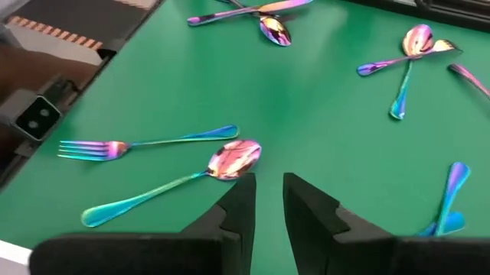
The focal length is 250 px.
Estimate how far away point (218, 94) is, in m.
0.341
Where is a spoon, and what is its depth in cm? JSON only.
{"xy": [235, 157], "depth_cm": 27.4}
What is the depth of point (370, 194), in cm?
27.8
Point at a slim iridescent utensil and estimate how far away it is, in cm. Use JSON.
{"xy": [200, 20], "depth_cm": 41.1}
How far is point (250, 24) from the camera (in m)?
0.419
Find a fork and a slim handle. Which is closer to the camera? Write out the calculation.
Fork: at (97, 151), depth ≈ 28.4 cm
Slim handle: at (99, 214), depth ≈ 25.3 cm
Comparison: 25.3 < 28.4
Closer: slim handle
